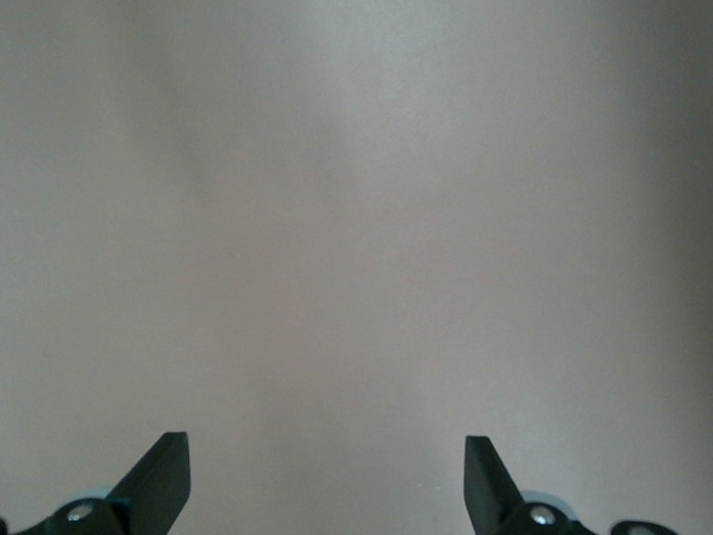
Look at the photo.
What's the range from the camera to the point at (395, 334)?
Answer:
15.2 inches
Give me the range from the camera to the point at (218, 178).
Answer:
15.3 inches
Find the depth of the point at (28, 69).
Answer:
15.6 inches
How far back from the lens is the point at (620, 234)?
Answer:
14.4 inches
